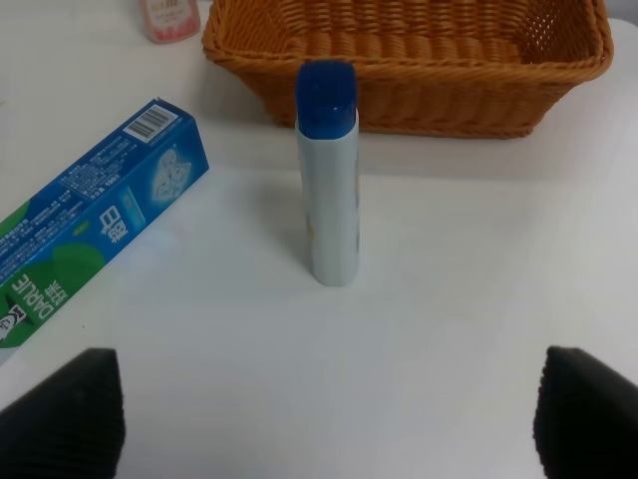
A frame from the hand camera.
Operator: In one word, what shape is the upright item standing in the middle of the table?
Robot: Cylindrical
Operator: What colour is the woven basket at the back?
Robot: The woven basket is brown.
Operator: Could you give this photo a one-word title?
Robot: Tabletop
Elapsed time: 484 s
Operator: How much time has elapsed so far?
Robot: 484 seconds
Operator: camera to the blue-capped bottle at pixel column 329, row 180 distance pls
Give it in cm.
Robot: 33.1 cm
